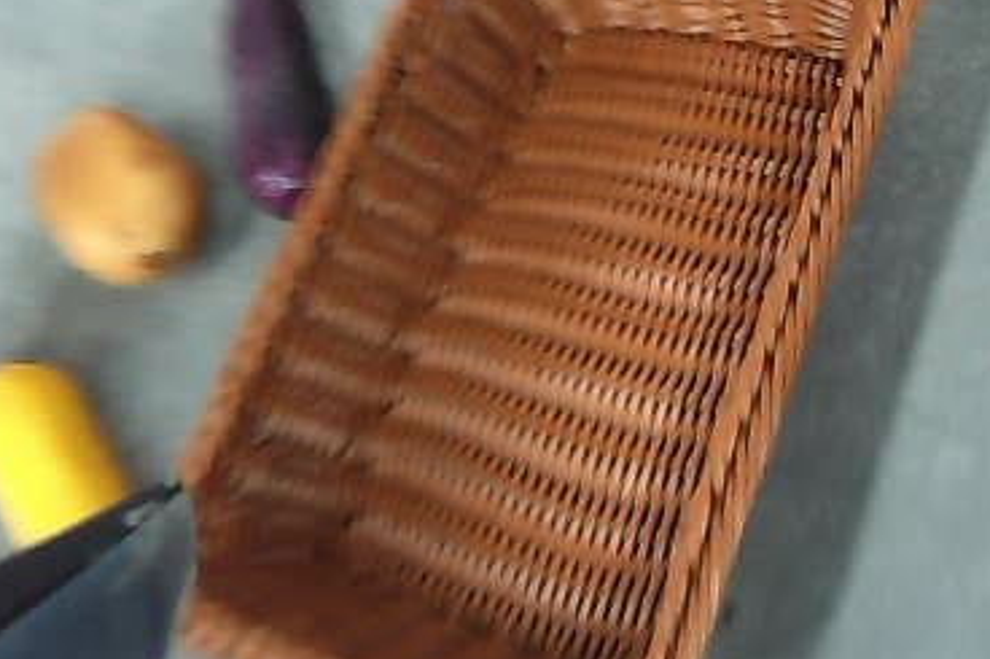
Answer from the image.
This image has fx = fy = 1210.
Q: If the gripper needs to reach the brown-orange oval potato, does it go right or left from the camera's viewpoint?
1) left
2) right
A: 1
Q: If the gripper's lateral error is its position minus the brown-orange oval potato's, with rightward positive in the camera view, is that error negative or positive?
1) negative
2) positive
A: 2
